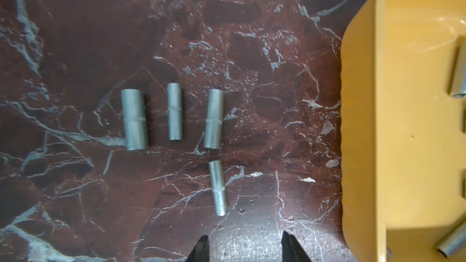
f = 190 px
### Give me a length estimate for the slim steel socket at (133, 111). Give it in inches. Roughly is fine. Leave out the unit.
2

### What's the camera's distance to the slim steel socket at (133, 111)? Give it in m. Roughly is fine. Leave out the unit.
0.15

